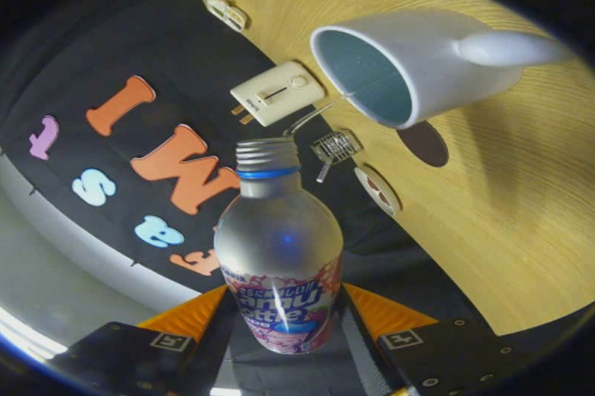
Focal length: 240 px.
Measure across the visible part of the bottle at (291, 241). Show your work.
True size: about 6.2 cm
Opposite edges: (219, 265), (338, 226)
Size in pixels = sqrt((338 - 219)^2 + (265 - 226)^2) = 125 px
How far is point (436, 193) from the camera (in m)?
0.336
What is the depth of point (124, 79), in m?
0.603
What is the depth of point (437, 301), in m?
0.904
